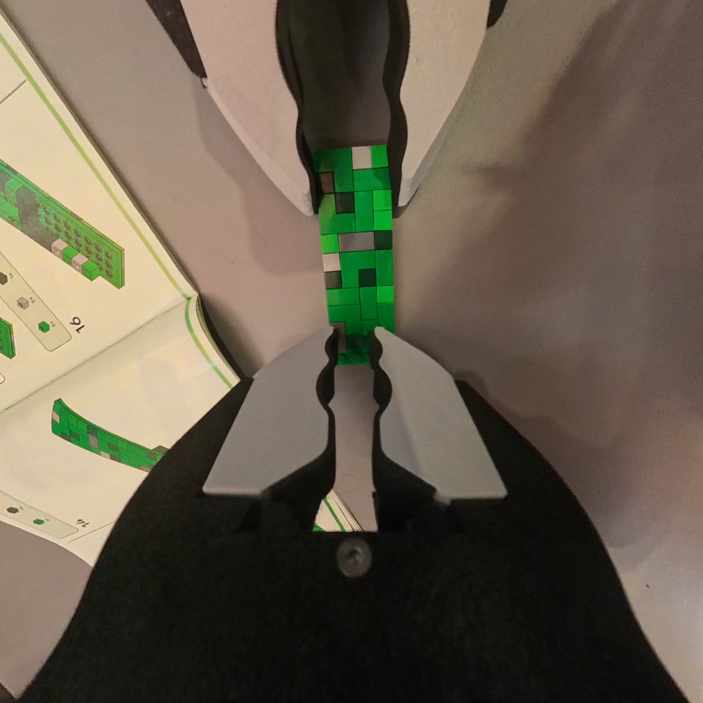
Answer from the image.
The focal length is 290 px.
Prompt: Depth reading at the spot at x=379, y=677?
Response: 0.038 m.

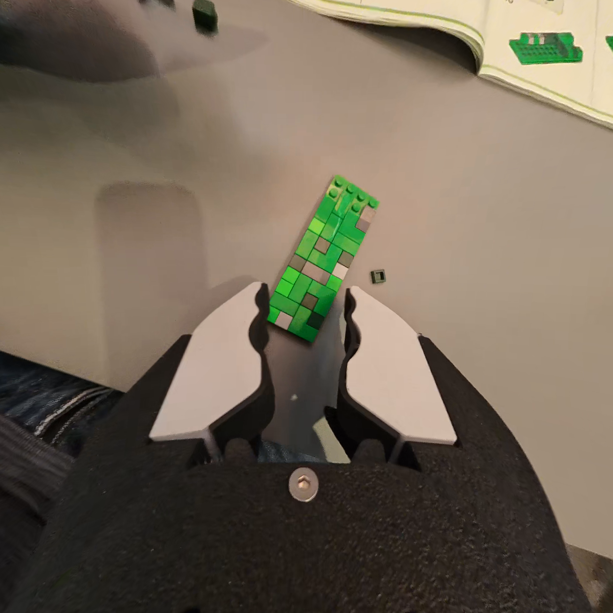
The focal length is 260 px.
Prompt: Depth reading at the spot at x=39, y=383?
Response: 0.131 m.

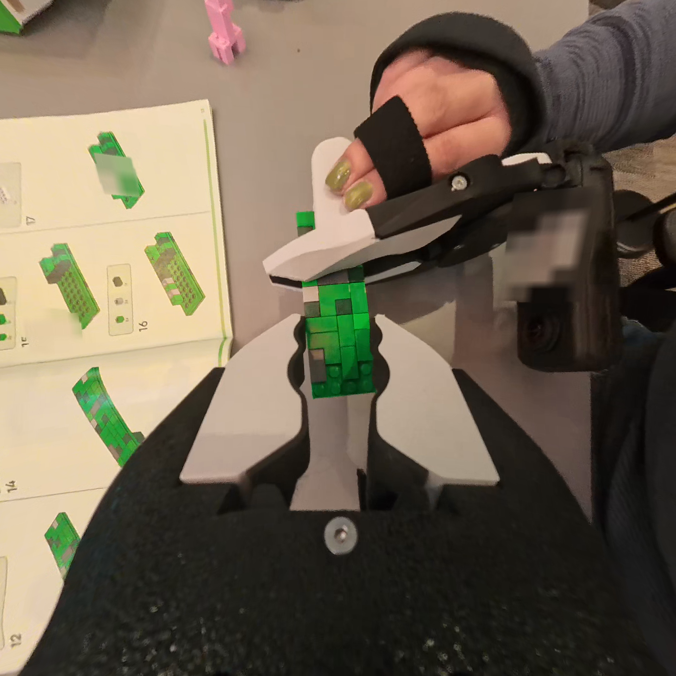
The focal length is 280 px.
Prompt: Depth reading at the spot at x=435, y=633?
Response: 0.040 m.

